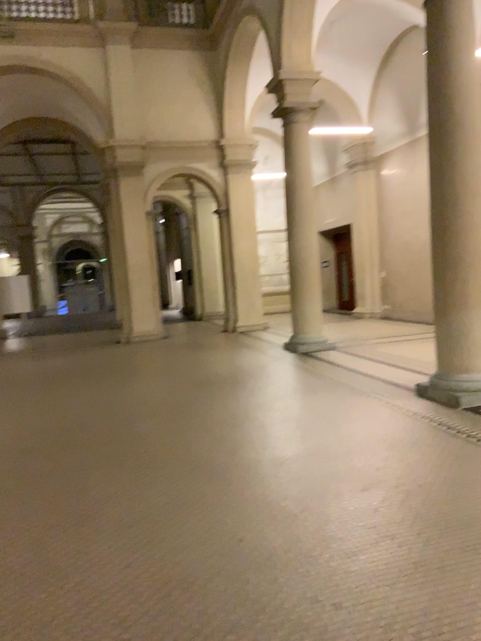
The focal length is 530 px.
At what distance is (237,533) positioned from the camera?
2.92m

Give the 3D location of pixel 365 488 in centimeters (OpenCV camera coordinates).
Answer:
(80, 111, 340)

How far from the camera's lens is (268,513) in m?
3.14

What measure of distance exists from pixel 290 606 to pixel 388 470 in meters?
1.61

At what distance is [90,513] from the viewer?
328 cm

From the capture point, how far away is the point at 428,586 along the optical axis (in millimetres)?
2342

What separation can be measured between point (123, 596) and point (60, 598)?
0.94 feet

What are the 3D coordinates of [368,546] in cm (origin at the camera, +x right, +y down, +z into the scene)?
(65, 118, 270)

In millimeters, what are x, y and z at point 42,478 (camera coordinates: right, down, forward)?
(-1448, 1213, 3924)

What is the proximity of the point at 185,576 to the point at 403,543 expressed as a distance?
110 cm

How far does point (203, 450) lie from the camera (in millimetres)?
4328

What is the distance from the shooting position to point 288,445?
4320 millimetres

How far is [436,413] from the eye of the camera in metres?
4.87

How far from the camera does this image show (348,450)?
162 inches

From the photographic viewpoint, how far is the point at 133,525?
3.08 meters
